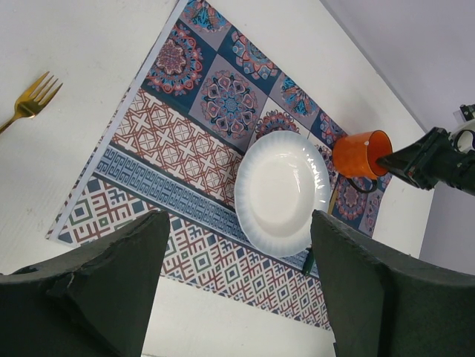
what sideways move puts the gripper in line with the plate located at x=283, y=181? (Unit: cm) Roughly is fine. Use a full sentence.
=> With respect to the gripper tips, the lateral displacement of the plate is 8 centimeters to the right.
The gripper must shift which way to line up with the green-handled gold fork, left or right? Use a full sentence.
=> From the hand's current position, the green-handled gold fork is to the left.
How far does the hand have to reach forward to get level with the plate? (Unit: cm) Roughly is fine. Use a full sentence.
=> The forward distance from the fingertips along the gripper's axis to the plate is 25 centimeters.
